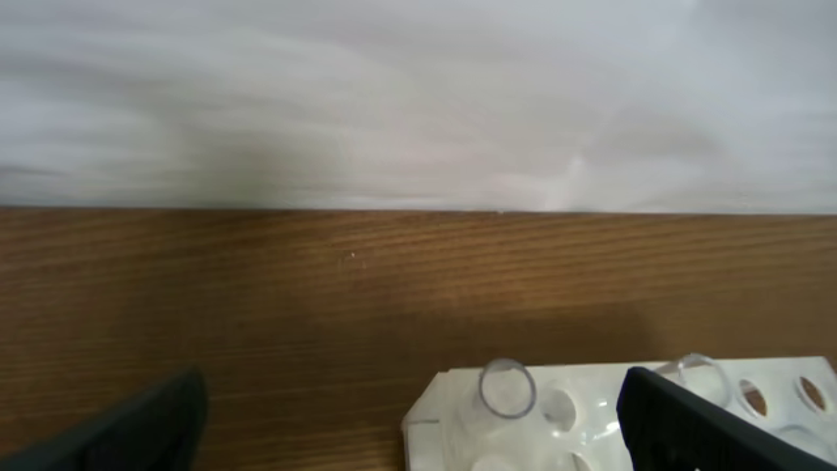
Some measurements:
the test tube @ 696,372 left-right relation to gripper: Right.
fingertip plane to the test tube @ 696,372: 6.9 cm.
